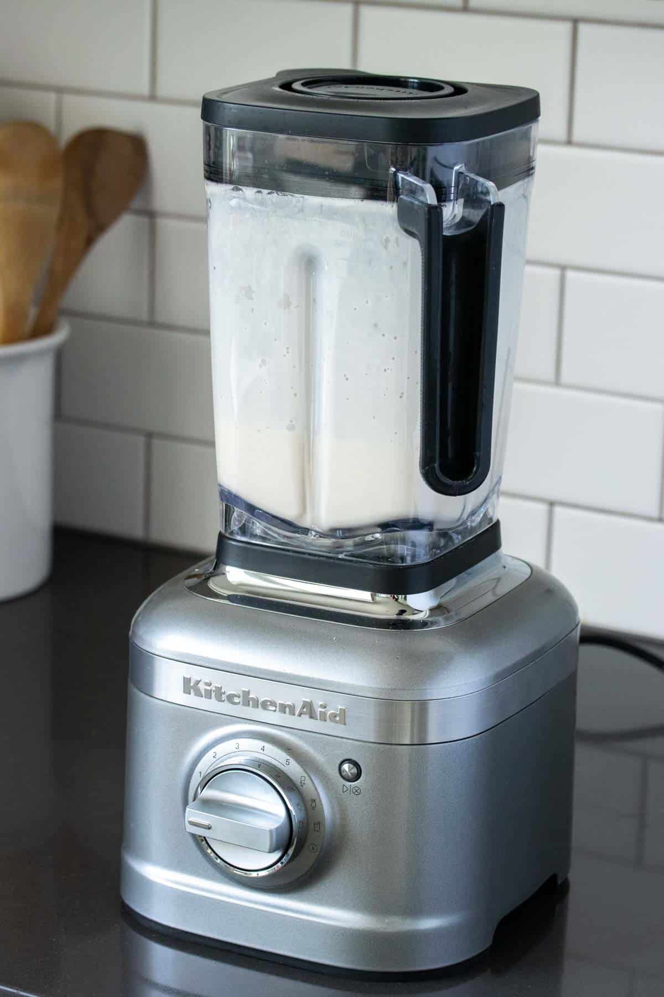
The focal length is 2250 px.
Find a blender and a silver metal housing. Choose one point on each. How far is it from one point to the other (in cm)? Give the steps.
Blender: pixel (358, 550), depth ≈ 100.7 cm
Silver metal housing: pixel (404, 738), depth ≈ 95.8 cm
Offset in the image plane ≈ 8.1 cm
Depth offset = 100.7 - 95.8 = 4.9 cm
Total distance = √(offset in the image plane² + depth offset²) = √(8.1² + 4.9²) = 9.5 cm
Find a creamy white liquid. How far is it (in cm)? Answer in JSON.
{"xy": [332, 359], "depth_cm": 98.3}
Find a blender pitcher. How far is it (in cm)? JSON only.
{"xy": [366, 321], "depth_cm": 97.0}
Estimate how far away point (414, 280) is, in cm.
95.7
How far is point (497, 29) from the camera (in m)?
1.325
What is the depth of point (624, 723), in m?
1.283
